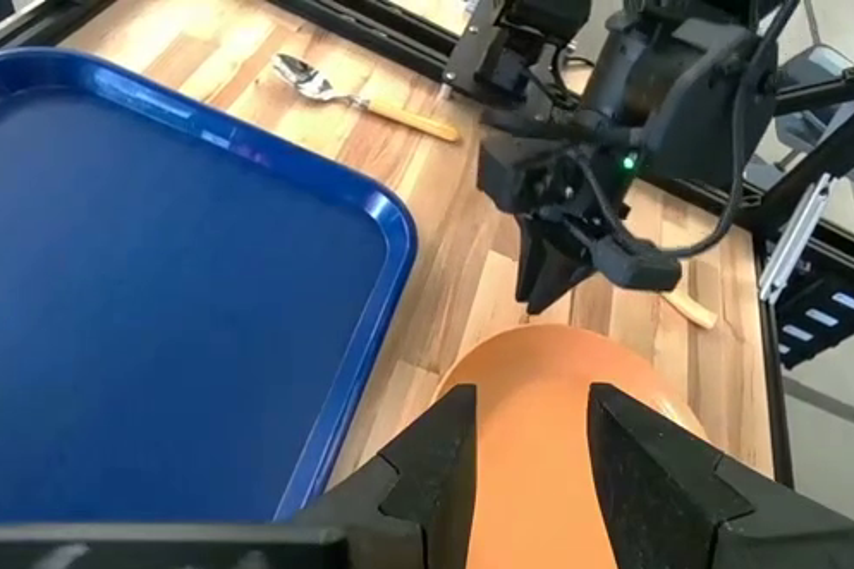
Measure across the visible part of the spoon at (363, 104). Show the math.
Real size: about 17.5 cm
Edges: (274, 66), (440, 138)
Apparent size = sqrt((440 - 274)^2 + (138 - 66)^2) = 181 px
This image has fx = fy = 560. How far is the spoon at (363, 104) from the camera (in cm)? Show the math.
Distance from the camera = focal length * real size / apparent size = 560 * 17.5 / 181 = 54.1 cm
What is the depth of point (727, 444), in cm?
51.6
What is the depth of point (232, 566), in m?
0.04
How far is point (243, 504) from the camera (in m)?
0.34
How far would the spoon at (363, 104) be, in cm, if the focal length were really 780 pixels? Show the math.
Distance from the camera = focal length * real size / apparent size = 780 * 17.5 / 181 = 75.4 cm
